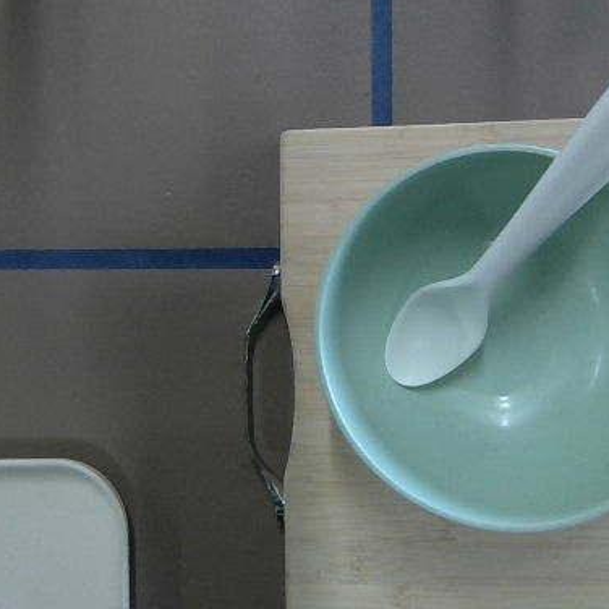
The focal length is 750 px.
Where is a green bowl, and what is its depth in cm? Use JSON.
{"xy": [570, 410], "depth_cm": 29.5}
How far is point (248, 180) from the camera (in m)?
0.37
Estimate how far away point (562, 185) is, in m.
0.26
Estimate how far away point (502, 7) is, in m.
0.36
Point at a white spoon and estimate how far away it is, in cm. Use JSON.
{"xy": [438, 329], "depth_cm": 30.3}
